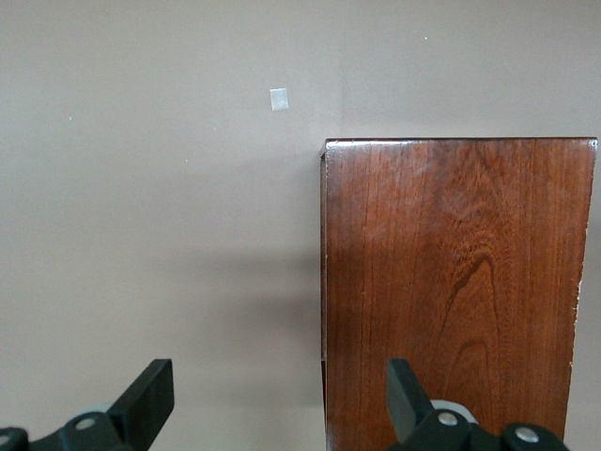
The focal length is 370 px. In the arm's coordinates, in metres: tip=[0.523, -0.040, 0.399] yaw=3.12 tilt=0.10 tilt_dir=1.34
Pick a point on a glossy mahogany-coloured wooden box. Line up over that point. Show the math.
Glossy mahogany-coloured wooden box: pixel (454, 237)
Where the gripper would land: (302, 222)
Gap right in the picture ≈ 0.154 m
Gap up in the picture ≈ 0.016 m (measured parallel to the ground, though from here the point appears below the landing spot)
Picture right, in the arm's axes = (cos(yaw), sin(yaw)) = (cos(3.12), sin(3.12)) = (-1.000, 0.022)
Picture up, in the arm's axes = (-sin(yaw), cos(yaw)) = (-0.022, -1.000)
Move = gap right × picture right + gap up × picture up = 0.154 × (-1.000, 0.022) + 0.016 × (-0.022, -1.000) = (-0.154, -0.013) m
Goal = tip + move = (0.523, -0.040) + (-0.154, -0.013) = (0.369, -0.053) m
Distance to move = √((-0.154)² + (-0.013)²) = 0.155 m
Lined up already (within 0.02 m)? 0.155 ≥ 0.02, so no
